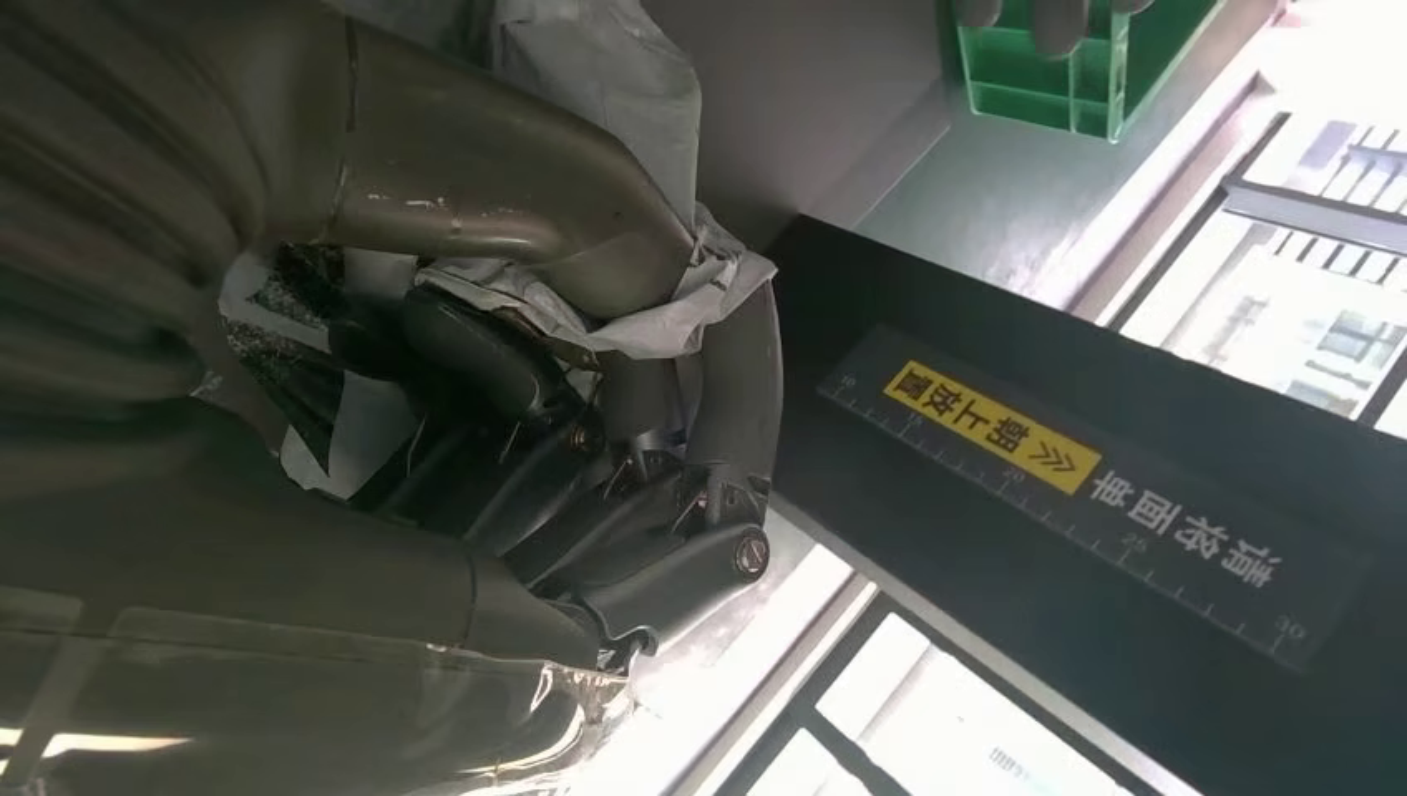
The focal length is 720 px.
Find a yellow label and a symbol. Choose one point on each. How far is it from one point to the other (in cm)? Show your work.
Yellow label: at (979, 418), depth ≈ 27.6 cm
Symbol: at (1057, 460), depth ≈ 25.7 cm
Difference across the image ≈ 2.6 cm
Depth difference = 27.6 − 25.7 = 1.9 cm
Distance = √(difference across the image² + depth difference²) = √(2.6² + 1.9²) = 3.2 cm
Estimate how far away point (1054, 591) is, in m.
0.240
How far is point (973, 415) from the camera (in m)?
0.277
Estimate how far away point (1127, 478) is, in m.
0.245
